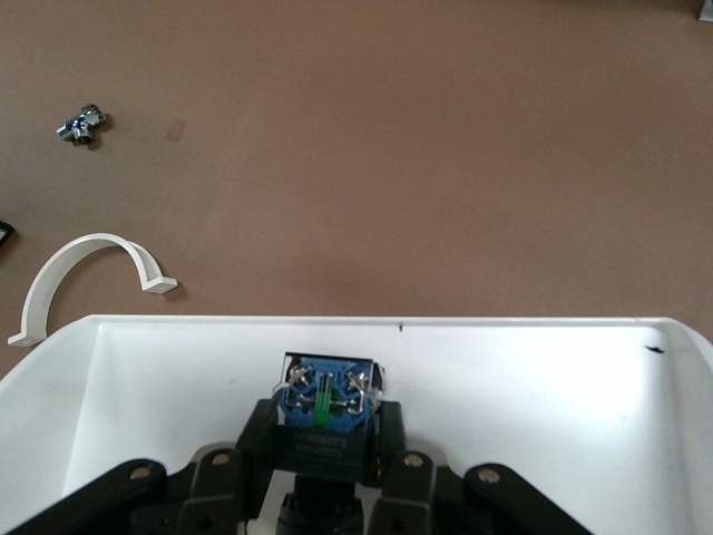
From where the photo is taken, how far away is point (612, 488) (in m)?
0.144

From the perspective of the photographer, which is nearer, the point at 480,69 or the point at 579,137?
the point at 579,137

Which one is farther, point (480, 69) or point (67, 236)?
point (67, 236)

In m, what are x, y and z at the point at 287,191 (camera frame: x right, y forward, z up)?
(-0.074, 0.449, 0.081)

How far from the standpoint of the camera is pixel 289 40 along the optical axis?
0.499 m

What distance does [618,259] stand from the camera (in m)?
0.352

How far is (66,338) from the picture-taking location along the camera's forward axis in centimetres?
17.1

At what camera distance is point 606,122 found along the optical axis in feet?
1.256

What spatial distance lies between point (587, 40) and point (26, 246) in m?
0.665

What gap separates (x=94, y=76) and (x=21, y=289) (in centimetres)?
29.1

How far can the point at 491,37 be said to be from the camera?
1.421 ft

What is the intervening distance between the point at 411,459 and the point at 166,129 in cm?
51.4

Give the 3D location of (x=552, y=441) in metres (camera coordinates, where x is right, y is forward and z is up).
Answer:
(0.066, 0.148, -0.060)

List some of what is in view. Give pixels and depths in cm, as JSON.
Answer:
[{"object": "drawer floor", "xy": [535, 379], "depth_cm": 14.9}]

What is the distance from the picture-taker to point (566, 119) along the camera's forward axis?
0.393 meters

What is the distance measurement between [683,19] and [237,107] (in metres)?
0.448

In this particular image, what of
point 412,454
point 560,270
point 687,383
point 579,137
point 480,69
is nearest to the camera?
point 412,454

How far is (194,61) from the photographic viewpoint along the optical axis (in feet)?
1.735
